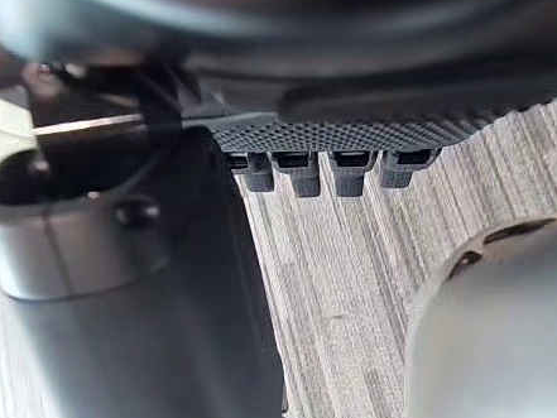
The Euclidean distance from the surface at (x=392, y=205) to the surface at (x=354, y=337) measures 9.6 inches.
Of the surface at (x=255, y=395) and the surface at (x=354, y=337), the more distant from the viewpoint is the surface at (x=354, y=337).
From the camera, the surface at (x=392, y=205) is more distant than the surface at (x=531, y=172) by 4.7 inches.
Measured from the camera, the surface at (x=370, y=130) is 3.1 inches away.
